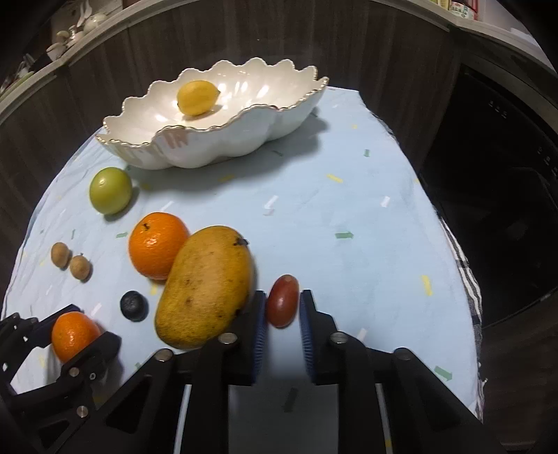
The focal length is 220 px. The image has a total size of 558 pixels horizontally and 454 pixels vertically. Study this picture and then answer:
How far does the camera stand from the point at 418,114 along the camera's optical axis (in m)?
0.51

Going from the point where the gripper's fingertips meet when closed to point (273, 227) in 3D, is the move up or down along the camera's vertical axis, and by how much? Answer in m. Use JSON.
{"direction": "up", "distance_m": 0.046}

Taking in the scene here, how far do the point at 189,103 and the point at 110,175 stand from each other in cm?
15.8

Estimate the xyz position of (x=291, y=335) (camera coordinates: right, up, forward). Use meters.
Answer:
(0.005, -0.054, 0.115)

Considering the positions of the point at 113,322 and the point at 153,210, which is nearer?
the point at 113,322

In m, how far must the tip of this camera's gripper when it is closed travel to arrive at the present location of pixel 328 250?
0.04

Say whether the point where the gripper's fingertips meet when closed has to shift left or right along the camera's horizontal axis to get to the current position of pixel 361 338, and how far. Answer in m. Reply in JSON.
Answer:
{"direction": "right", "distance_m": 0.045}

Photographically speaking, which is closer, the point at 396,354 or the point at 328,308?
the point at 396,354

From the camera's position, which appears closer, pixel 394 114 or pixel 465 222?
pixel 465 222

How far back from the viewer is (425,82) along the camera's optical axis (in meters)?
0.41

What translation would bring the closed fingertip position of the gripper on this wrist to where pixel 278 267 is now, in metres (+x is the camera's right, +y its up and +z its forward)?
(-0.003, 0.019, 0.010)

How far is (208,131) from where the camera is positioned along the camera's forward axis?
135mm

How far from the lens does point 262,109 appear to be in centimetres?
13.3

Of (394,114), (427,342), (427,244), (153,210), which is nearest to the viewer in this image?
(427,342)

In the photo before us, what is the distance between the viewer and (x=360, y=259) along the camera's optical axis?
140 mm

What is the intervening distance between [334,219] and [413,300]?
0.08m

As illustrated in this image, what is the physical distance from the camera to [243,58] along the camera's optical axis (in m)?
0.43

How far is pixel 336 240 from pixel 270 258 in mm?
48

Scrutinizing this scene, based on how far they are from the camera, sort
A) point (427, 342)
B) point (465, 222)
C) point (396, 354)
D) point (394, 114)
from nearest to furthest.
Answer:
point (396, 354), point (427, 342), point (465, 222), point (394, 114)

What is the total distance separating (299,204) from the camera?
168 mm

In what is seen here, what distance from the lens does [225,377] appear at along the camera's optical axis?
0.197 ft

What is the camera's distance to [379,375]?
0.06 metres

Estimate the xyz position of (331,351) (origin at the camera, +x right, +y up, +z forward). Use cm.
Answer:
(1.9, -4.2, 7.3)

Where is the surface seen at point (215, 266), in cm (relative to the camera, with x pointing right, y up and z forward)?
(-3.3, -1.3, 10.4)

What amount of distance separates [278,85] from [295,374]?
343 millimetres

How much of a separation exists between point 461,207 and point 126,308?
0.72 m

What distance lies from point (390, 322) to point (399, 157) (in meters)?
0.17
